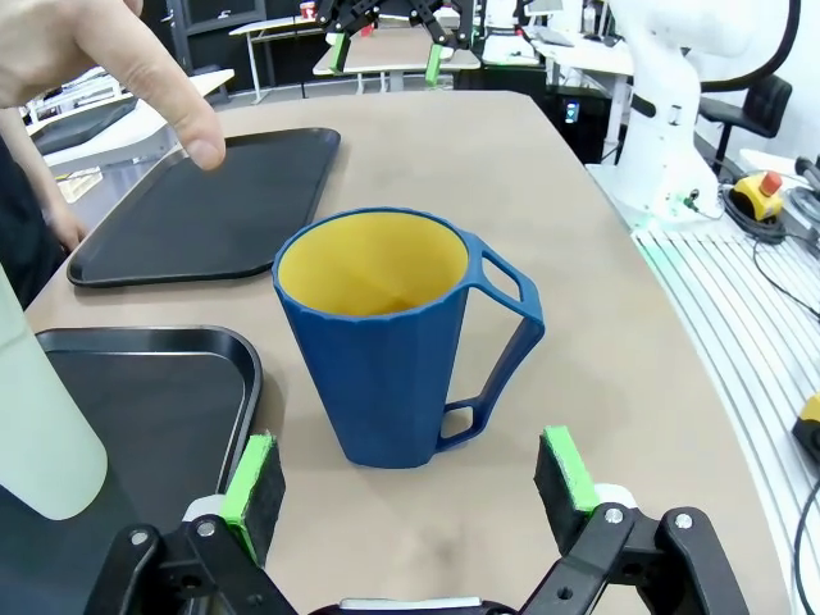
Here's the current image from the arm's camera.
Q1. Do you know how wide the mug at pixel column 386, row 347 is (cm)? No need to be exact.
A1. 10

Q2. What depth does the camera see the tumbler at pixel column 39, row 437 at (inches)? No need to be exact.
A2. 7

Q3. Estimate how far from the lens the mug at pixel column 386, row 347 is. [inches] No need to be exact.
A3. 6

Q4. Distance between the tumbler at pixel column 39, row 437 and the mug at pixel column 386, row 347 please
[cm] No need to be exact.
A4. 18

